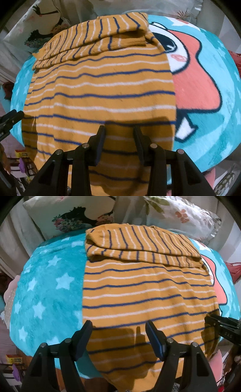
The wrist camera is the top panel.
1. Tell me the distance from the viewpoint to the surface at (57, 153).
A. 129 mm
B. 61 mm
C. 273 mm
B.
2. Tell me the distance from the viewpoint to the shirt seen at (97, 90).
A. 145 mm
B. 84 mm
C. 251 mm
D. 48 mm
A.
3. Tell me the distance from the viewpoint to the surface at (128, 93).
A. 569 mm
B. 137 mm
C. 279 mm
B.
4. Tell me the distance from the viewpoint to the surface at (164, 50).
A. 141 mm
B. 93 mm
A.
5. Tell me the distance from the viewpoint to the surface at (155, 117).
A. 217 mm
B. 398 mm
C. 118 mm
C.
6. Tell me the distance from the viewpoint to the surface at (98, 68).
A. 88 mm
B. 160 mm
B.
